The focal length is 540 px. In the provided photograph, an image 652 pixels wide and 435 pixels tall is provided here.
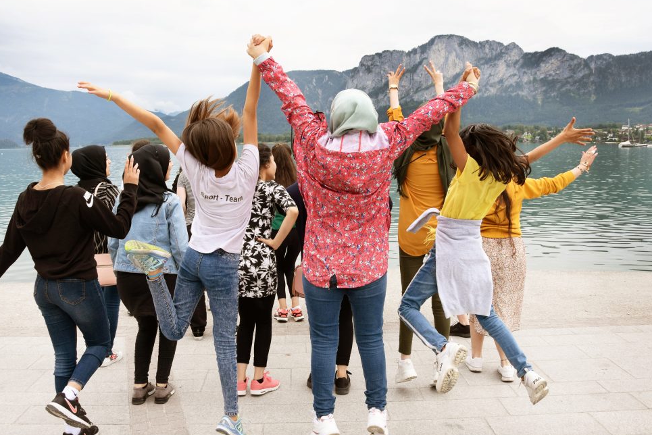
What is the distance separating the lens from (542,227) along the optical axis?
916 inches

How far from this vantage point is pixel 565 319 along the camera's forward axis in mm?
5784

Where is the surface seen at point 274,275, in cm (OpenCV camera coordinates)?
(-37, 42, 384)

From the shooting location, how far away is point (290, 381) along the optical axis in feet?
14.0

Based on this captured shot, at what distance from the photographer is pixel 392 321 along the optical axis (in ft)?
19.0

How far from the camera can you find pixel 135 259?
2.91 metres

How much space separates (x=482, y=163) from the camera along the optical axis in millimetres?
3230

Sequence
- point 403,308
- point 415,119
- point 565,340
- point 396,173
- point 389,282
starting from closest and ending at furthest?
point 415,119 < point 403,308 < point 396,173 < point 565,340 < point 389,282

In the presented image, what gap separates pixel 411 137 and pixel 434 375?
237 centimetres

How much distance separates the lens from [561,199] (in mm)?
35916

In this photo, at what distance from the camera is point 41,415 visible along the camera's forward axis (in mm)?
3694

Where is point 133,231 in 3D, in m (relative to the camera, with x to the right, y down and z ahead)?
(-1.40, 0.10, 3.88)

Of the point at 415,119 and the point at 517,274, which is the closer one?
the point at 415,119

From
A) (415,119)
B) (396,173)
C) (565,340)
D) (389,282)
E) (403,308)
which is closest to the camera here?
(415,119)

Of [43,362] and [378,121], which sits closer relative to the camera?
[378,121]

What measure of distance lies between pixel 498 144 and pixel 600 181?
52.6 metres

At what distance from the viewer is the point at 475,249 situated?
11.2 feet

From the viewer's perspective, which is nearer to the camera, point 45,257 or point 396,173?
point 45,257

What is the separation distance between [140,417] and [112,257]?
1288 millimetres

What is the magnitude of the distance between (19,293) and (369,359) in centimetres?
600

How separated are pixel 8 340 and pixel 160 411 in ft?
8.05

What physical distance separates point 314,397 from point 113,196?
2179 mm

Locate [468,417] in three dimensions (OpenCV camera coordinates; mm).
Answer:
(961, 1351, 3591)
